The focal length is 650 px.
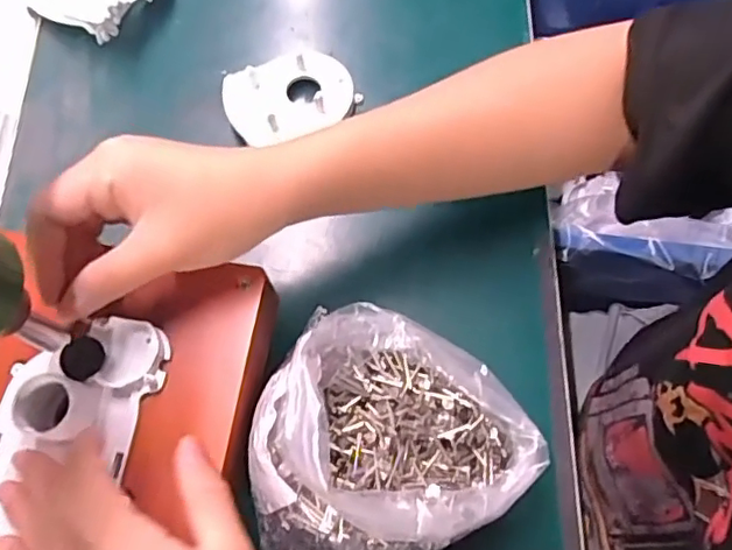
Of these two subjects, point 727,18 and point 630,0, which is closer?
point 727,18

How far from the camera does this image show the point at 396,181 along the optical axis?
331 mm

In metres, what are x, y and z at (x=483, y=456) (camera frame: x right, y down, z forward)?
(0.054, 0.084, 0.301)

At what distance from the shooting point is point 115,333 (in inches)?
12.25

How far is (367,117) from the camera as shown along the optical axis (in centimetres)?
32.2

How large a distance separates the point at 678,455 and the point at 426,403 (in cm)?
11.9

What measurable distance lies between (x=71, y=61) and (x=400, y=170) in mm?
274

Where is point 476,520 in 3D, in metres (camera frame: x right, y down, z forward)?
(0.047, 0.104, 0.277)

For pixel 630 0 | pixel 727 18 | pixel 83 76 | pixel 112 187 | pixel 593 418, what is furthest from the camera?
pixel 630 0

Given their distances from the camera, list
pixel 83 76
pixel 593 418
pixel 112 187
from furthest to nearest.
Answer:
1. pixel 83 76
2. pixel 593 418
3. pixel 112 187

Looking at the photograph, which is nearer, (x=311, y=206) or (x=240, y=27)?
(x=311, y=206)

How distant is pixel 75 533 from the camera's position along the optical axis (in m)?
0.24

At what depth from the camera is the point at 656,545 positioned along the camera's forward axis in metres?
0.33

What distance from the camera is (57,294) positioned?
28.5 centimetres

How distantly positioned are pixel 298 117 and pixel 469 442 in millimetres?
236

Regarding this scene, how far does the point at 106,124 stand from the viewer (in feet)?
1.42

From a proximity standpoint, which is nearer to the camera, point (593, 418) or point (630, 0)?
point (593, 418)

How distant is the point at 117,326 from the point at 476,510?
0.610 ft

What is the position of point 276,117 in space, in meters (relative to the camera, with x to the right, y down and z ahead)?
(-0.058, -0.102, 0.423)

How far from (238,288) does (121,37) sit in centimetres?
24.8

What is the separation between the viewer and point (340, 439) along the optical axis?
0.29 meters

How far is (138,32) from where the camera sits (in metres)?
0.47

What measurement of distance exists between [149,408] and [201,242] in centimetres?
8.2
